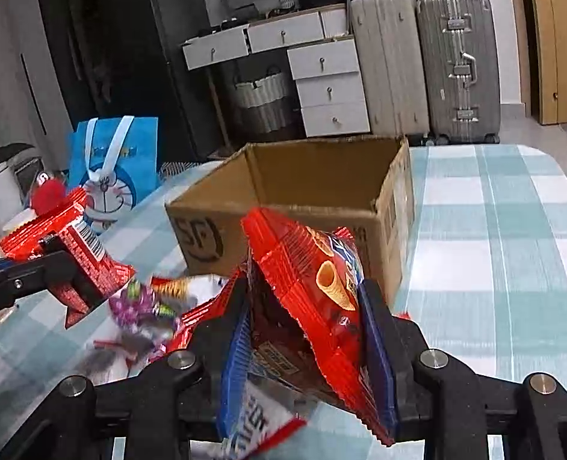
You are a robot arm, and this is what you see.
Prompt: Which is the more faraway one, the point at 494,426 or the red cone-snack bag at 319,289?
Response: red cone-snack bag at 319,289

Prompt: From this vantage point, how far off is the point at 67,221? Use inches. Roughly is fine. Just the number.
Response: 8

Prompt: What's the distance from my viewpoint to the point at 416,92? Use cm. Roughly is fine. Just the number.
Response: 155

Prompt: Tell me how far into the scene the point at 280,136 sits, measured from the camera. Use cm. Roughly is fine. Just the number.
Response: 201

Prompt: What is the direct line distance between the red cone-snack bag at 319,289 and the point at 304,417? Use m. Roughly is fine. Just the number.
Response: 0.17

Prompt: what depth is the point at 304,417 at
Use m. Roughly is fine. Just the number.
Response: 0.22

